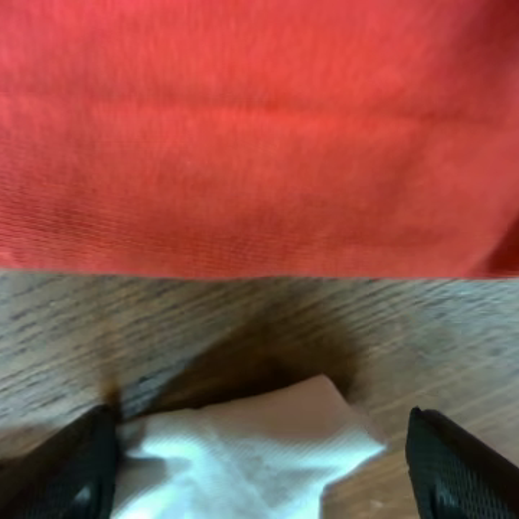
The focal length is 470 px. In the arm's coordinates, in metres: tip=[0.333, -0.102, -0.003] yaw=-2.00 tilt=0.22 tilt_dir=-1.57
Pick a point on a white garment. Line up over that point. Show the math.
White garment: pixel (242, 459)
Spot straight below the gripper: (271, 429)
Offset right in the image ~ -0.006 m
Offset up in the image ~ -0.005 m
Image right, in the arm's axes = (cos(yaw), sin(yaw)) = (cos(-2.00), sin(-2.00)) = (-0.416, -0.909)
Image up, in the arm's axes = (-sin(yaw), cos(yaw)) = (0.909, -0.416)
Move = offset right * image right + offset up * image up = -0.006 * (-0.416, -0.909) + (-0.005) * (0.909, -0.416) = (-0.002, 0.008) m
Goal = tip + move = (0.333, -0.102) + (-0.002, 0.008) = (0.331, -0.094) m
Distance to move = sqrt((-0.002)**2 + 0.008**2) = 0.008 m
Lined up before the move (within 0.02 m)? 0.008 < 0.02, so yes
